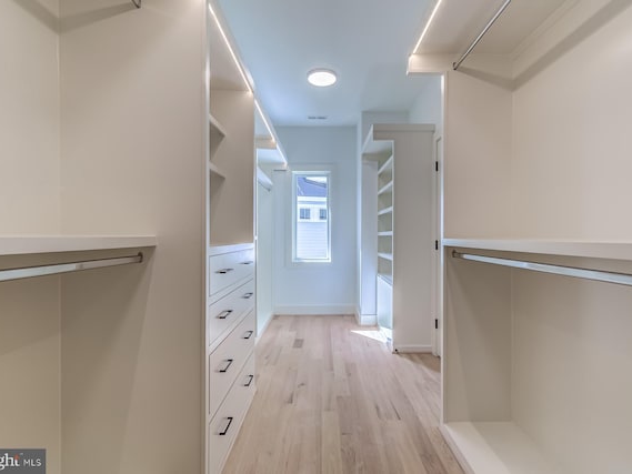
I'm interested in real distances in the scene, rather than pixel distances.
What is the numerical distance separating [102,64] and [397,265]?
2.58m

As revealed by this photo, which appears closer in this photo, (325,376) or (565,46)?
(565,46)

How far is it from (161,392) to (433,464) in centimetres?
129

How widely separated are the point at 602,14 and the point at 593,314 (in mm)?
1119

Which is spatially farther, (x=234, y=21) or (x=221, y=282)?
(x=234, y=21)

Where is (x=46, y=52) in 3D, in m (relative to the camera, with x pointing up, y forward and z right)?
(0.70, 1.24, -1.02)

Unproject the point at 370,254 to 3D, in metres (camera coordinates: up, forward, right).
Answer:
(-0.22, 3.99, 0.68)

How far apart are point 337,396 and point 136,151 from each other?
75.2 inches

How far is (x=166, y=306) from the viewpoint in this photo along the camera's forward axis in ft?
4.25

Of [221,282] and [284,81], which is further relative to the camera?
[284,81]

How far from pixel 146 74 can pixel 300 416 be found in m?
1.96

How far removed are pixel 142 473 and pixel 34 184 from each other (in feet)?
3.87

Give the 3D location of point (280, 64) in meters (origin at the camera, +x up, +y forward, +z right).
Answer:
(1.57, 2.94, -0.32)

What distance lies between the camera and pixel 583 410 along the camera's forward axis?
1.25 meters

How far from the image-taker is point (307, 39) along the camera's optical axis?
255cm

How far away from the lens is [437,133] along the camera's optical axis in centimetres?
291

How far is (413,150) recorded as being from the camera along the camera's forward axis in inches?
118

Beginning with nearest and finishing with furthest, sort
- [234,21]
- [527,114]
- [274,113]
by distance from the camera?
1. [527,114]
2. [234,21]
3. [274,113]

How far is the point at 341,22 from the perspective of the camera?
2.34m

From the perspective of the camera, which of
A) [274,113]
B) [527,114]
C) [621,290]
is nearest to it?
[621,290]

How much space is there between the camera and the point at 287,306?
179 inches

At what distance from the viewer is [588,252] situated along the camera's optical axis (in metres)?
0.78

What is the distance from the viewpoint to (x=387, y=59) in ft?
9.20
